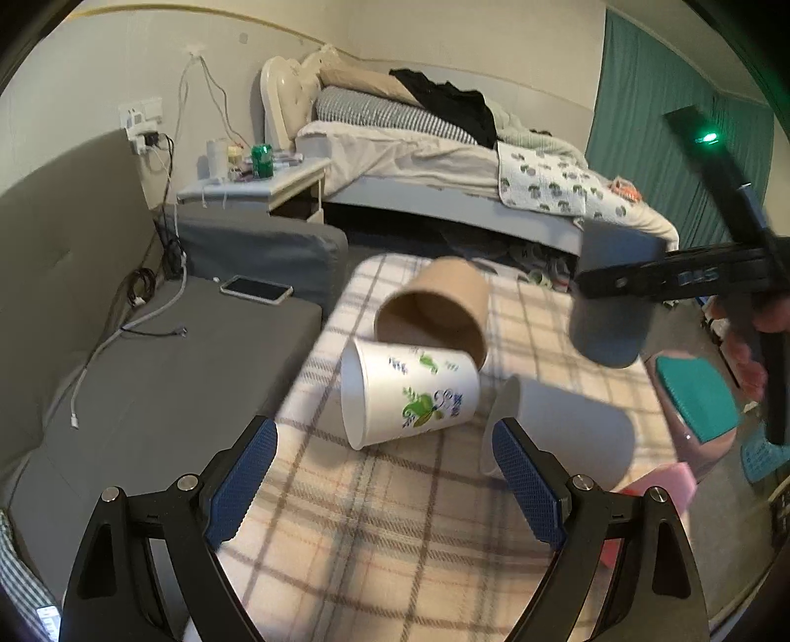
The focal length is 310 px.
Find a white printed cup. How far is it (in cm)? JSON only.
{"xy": [410, 395], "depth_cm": 17.1}
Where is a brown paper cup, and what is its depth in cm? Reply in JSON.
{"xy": [435, 311], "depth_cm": 25.9}
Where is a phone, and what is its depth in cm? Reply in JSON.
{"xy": [257, 289], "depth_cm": 63.8}
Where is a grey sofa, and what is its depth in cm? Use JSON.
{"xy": [148, 376], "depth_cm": 43.6}
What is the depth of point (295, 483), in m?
0.177
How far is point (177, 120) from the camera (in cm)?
61.4
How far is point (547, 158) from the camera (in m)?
1.059
